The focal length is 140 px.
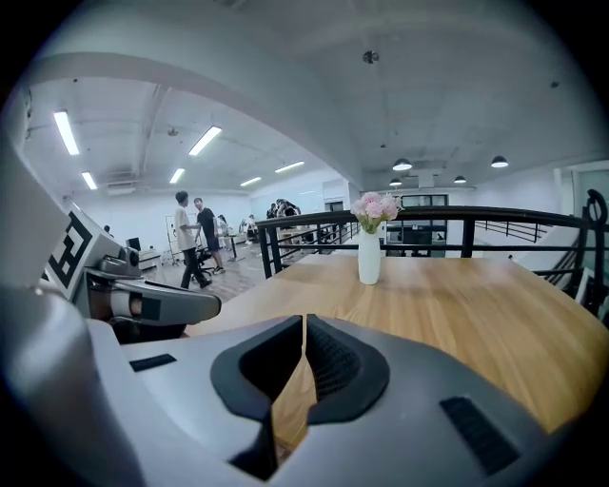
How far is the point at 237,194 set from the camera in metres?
5.392

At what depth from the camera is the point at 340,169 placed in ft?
11.013

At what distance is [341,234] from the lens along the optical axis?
3542 millimetres

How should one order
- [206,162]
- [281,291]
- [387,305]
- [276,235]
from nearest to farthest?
[387,305] < [281,291] < [276,235] < [206,162]

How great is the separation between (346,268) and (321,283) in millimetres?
171

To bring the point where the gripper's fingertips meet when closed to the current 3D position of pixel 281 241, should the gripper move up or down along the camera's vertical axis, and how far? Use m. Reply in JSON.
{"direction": "up", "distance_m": 0.091}

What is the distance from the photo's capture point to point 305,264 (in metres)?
0.732

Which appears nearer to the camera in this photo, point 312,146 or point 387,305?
point 387,305

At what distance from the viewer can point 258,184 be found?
5.534 meters

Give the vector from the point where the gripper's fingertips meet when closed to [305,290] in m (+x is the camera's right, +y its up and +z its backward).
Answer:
(0.008, -0.103, -0.370)

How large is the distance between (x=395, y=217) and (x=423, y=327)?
0.291 m

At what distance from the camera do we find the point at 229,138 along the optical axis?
2.882 m

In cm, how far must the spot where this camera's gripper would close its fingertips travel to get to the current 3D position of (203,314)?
9.2

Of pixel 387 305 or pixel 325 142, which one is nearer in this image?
pixel 387 305

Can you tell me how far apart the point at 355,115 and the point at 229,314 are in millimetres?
3957

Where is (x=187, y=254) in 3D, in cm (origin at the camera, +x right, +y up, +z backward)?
(-222.5, -18.0, -227.1)

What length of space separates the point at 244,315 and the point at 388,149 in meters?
5.392

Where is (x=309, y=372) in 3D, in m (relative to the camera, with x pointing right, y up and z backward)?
(0.007, -0.212, -0.192)

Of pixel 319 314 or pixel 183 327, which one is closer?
pixel 183 327

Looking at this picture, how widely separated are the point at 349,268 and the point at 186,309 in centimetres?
59.9

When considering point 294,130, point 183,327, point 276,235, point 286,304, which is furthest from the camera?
point 294,130

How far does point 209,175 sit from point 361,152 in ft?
17.330

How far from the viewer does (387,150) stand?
3.735 metres

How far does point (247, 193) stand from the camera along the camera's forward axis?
546.3 centimetres

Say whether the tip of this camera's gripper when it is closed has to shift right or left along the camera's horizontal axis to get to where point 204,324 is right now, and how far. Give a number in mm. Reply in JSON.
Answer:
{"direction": "left", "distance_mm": 267}

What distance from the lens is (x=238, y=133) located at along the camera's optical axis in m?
2.801

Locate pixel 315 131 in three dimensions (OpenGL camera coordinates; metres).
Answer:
(0.161, 1.861, -1.998)
